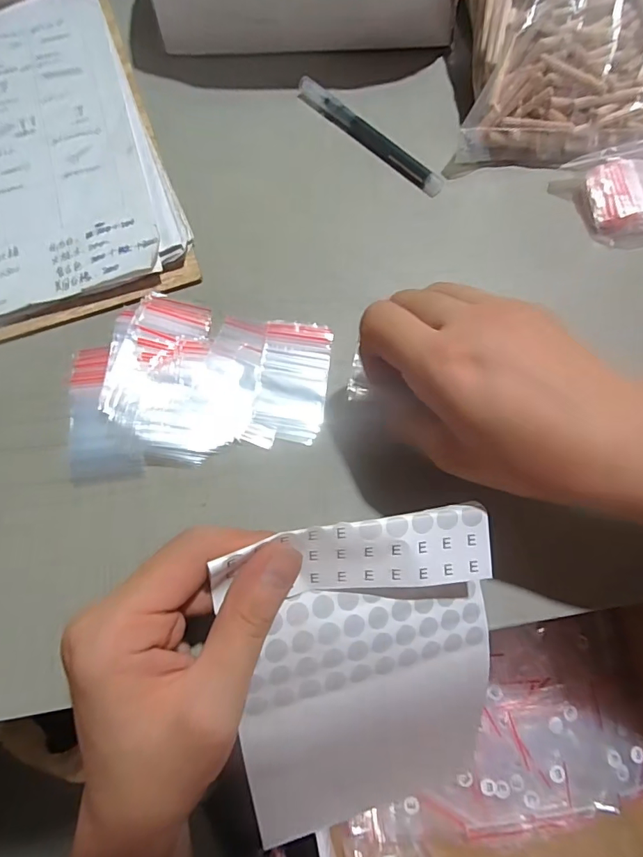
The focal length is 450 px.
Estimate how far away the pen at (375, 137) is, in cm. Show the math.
Edges: (298, 84), (440, 190)
True size across the line of sight ≈ 12.9 cm
Apparent size = √((440 - 298)² + (190 - 84)²) = 177 px
Distance from the camera = focal length · true size / apparent size = 450 · 12.9 / 177 = 32.8 cm
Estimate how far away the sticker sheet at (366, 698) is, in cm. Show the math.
Edges: (346, 522), (346, 820)
True size across the line of sight ≈ 14.7 cm
Apparent size = 820 - 522 = 298 px
Distance from the camera = focal length · true size / apparent size = 450 · 14.7 / 298 = 22.2 cm
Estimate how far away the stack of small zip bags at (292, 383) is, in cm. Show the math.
Edges: (302, 324), (284, 441)
True size across the line of sight ≈ 7.0 cm
Apparent size = √((302 - 284)² + (441 - 324)²) = 118 px
Distance from the camera = focal length · true size / apparent size = 450 · 7.0 / 118 = 26.7 cm
